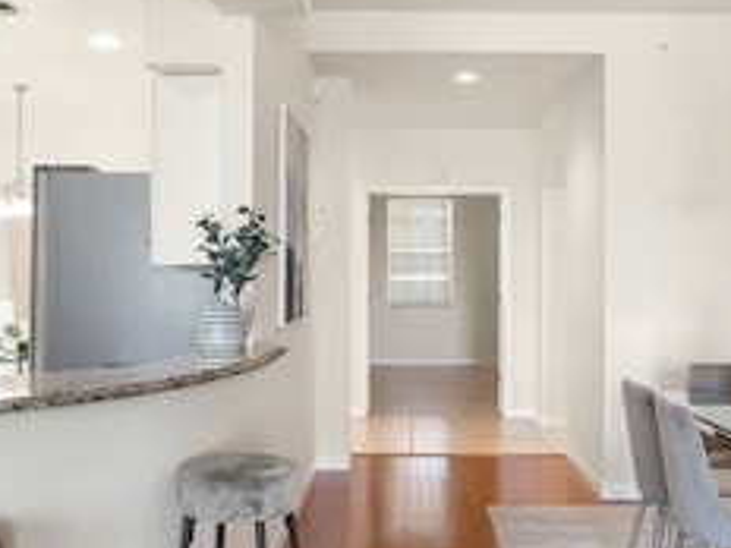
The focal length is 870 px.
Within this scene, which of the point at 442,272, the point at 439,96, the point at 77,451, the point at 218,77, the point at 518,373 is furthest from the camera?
the point at 442,272

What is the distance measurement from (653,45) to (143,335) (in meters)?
3.21

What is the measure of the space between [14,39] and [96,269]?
1817 millimetres

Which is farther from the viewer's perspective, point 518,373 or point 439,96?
point 518,373

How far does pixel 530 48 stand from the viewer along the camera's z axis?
16.1 ft

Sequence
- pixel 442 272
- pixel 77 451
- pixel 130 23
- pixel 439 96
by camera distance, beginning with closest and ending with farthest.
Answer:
pixel 77 451 < pixel 130 23 < pixel 439 96 < pixel 442 272

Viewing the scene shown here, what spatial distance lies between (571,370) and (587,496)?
118cm

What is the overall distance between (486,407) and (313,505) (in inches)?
143

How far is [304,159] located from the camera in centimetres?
466

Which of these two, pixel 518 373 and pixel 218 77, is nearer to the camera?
pixel 218 77

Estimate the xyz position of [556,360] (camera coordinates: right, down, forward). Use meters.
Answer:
(1.53, 0.68, 6.77)

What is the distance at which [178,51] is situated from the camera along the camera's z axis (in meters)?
3.43

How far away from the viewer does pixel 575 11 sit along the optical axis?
4827 millimetres

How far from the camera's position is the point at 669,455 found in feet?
9.61

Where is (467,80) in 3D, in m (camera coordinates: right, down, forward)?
(0.69, -1.28, 5.67)

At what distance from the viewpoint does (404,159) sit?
297 inches

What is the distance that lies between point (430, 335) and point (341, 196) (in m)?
6.26

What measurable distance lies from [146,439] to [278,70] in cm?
210

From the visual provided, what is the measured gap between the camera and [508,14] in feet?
16.1

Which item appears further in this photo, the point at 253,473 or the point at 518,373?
the point at 518,373

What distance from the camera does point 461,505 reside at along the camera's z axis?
4.81 meters

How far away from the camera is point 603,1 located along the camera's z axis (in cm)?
464

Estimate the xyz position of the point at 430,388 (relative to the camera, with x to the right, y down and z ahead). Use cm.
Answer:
(74, 126, 945)
